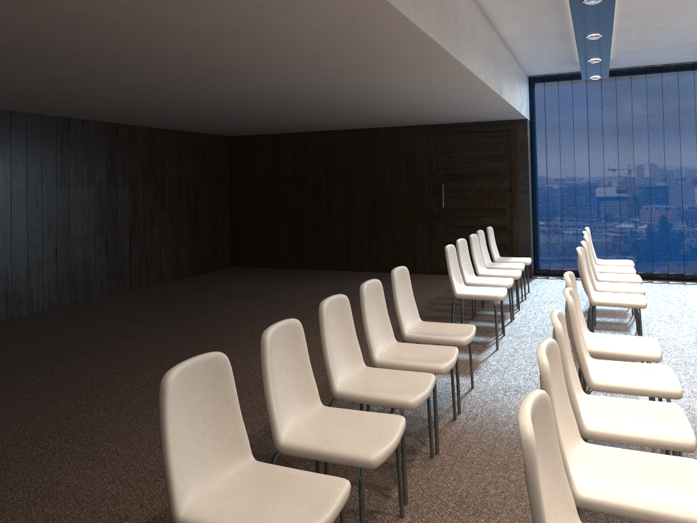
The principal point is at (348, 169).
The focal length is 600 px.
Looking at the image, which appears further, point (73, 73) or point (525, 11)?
point (525, 11)

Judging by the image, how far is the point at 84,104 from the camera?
6688 mm

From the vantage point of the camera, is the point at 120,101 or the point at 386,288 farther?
the point at 386,288

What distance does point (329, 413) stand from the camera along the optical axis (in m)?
2.70

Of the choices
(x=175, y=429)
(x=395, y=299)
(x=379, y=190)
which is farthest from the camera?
(x=379, y=190)

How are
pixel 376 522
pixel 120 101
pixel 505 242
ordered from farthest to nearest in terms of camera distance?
pixel 505 242 > pixel 120 101 > pixel 376 522

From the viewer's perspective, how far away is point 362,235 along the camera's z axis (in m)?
10.2

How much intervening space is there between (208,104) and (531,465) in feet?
19.7

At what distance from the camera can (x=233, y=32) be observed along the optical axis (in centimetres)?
369

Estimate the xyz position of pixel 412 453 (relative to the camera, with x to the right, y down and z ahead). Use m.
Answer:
(0.36, 1.58, 3.32)

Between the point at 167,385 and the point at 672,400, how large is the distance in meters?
3.59

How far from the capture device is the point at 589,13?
5.12 m

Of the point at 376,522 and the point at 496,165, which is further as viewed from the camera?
the point at 496,165

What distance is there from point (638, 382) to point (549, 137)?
6666mm

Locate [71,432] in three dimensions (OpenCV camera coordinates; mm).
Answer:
(-1721, 1634, 3702)

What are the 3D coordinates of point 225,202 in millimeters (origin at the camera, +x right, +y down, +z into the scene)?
(-2293, 620, 11132)

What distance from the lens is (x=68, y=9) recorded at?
3166mm

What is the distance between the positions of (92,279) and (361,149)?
4.65 m

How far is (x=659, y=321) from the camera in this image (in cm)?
627

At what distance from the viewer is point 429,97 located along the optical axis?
6.66 metres

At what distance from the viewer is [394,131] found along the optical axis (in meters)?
10.1

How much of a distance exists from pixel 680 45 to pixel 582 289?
3404 mm

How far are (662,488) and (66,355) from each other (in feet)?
16.5
